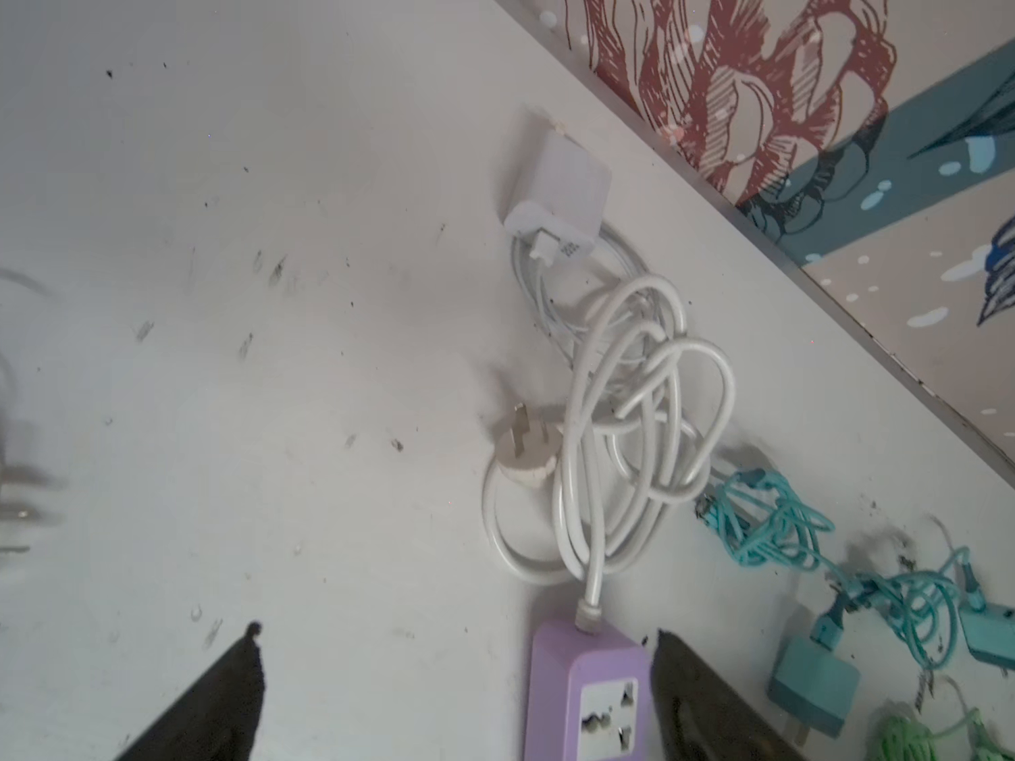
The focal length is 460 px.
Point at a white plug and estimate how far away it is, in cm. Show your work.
Pixel: (527, 451)
Edge pixels: (512, 479), (545, 422)
Apparent size = √((545 - 512)² + (479 - 422)²) = 66 px
Real size ≈ 3.4 cm
Distance = focal length × real size / apparent size = 460 × 3.4 / 66 = 23.7 cm
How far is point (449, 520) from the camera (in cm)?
24.0
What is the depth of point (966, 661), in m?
0.41
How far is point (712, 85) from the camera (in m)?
0.32
